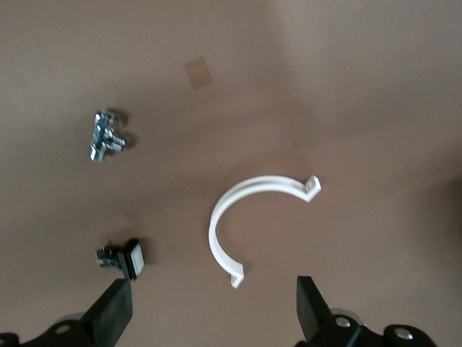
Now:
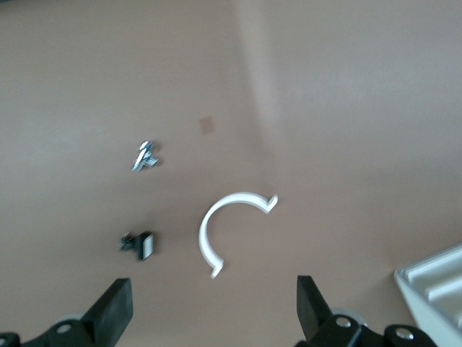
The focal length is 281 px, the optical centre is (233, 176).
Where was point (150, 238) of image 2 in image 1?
[138, 249]
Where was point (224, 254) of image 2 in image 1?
[246, 257]
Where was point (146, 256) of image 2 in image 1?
[137, 272]
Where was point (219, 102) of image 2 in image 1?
[216, 26]
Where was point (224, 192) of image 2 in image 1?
[239, 177]
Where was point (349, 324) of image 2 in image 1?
on the gripper
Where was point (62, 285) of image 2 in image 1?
[35, 310]
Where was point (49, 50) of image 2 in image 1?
out of view
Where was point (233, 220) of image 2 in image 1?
[255, 213]
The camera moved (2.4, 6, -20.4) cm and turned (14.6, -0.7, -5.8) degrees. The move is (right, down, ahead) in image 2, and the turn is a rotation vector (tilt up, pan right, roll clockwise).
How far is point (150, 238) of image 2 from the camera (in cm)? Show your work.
In image 1: (138, 249)
Lens distortion: small
Corrected for the turn = (138, 249) rotated by (-14.6, 0.7, 5.8) degrees = (121, 321)
Parallax in y = 321 − 238 = 83 px
Pixels from centre = 321 − 176 = 145 px
Depth = (focal length × move down − pixels from centre × move ahead) ÷ parallax = (281 × 6 − 145 × (-20.4)) ÷ 83 = (1686 − (-2958)) ÷ 83 = 4644 ÷ 83 = 56.0 cm
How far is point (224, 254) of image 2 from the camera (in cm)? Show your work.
In image 1: (246, 257)
Lens distortion: small
Corrected for the turn = (246, 257) rotated by (-14.6, 0.7, 5.8) degrees = (238, 344)
Parallax in y = 344 − 254 = 90 px
Pixels from centre = 344 − 176 = 168 px
Depth = (focal length × move down − pixels from centre × move ahead) ÷ parallax = (281 × 6 − 168 × (-20.4)) ÷ 90 = (1686 − (-3427.2)) ÷ 90 = 5113.2 ÷ 90 = 56.8 cm
